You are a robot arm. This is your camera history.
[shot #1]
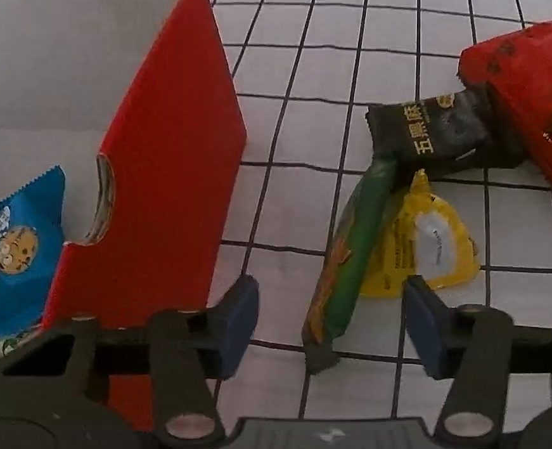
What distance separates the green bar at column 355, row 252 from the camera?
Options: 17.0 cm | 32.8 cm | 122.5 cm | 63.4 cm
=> 17.0 cm
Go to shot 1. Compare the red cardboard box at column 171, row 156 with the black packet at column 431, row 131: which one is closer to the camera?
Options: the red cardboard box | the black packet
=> the red cardboard box
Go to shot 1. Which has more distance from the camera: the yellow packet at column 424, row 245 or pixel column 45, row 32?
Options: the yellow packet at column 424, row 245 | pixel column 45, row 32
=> pixel column 45, row 32
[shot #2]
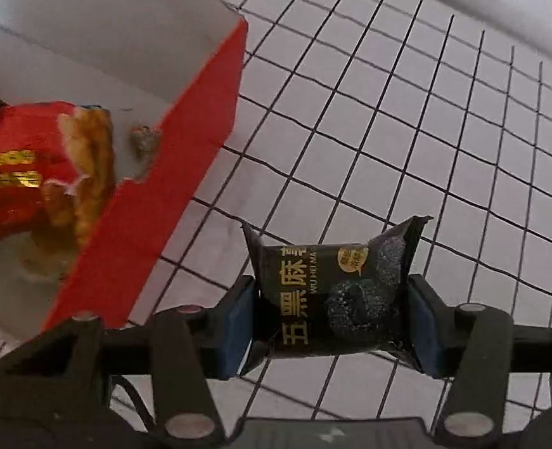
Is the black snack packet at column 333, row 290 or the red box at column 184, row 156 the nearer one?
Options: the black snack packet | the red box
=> the black snack packet
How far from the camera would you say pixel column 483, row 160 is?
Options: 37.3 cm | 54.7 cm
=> 37.3 cm
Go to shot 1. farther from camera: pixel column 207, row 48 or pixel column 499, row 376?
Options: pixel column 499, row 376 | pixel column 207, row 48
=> pixel column 207, row 48
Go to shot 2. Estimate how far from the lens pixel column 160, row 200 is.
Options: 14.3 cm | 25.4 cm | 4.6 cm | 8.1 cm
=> 25.4 cm
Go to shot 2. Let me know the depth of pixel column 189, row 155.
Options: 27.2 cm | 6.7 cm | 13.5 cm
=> 27.2 cm
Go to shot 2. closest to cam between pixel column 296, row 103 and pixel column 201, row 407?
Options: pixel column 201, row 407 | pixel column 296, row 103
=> pixel column 201, row 407
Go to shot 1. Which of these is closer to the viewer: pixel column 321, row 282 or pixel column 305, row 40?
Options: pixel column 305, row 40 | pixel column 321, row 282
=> pixel column 321, row 282
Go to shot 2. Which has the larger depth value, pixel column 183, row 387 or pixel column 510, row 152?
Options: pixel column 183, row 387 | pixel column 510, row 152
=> pixel column 510, row 152
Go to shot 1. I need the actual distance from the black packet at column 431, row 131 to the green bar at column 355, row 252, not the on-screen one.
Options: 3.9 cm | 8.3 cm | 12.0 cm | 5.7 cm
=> 8.3 cm
